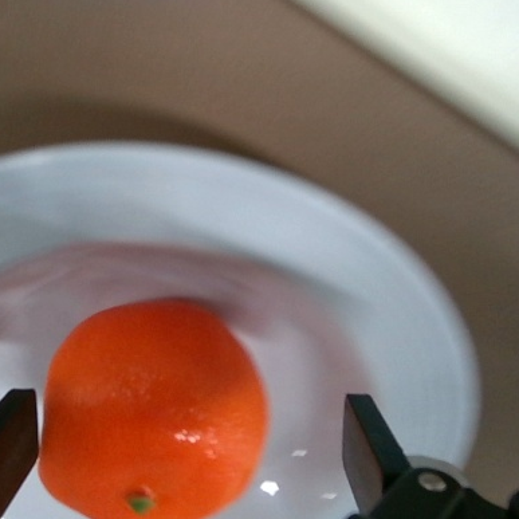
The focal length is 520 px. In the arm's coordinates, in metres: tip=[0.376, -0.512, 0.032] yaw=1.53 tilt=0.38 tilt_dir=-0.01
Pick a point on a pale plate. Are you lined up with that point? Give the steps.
Pale plate: at (193, 187)
Where the gripper would land: (191, 422)
Gap right in the image: about 0.004 m
Gap up in the image: about 0.074 m
Image right, in the arm's axes = (cos(yaw), sin(yaw)) = (cos(1.53), sin(1.53)) = (0.041, 0.999)
Image up, in the arm's axes = (-sin(yaw), cos(yaw)) = (-0.999, 0.041)
Move = gap right * image right + gap up * image up = 0.004 * (0.041, 0.999) + 0.074 * (-0.999, 0.041) = (-0.074, 0.007) m
New position = tip + move = (0.376, -0.512) + (-0.074, 0.007) = (0.302, -0.505) m
Distance to move = sqrt((-0.074)^2 + 0.007^2) = 0.074 m
Lined up (within 0.02 m)? 0.074 >= 0.02, so no
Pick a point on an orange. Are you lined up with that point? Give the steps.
Orange: at (154, 415)
Where the gripper would land: (191, 422)
Gap right in the image: about -0.008 m
Gap up in the image: about 0.022 m
Image right, in the arm's axes = (cos(yaw), sin(yaw)) = (cos(1.53), sin(1.53)) = (0.041, 0.999)
Image up, in the arm's axes = (-sin(yaw), cos(yaw)) = (-0.999, 0.041)
Move = gap right * image right + gap up * image up = -0.008 * (0.041, 0.999) + 0.022 * (-0.999, 0.041) = (-0.022, -0.007) m
New position = tip + move = (0.376, -0.512) + (-0.022, -0.007) = (0.354, -0.519) m
Distance to move = sqrt((-0.022)^2 + (-0.007)^2) = 0.023 m
Lined up (within 0.02 m)? 0.023 >= 0.02, so no
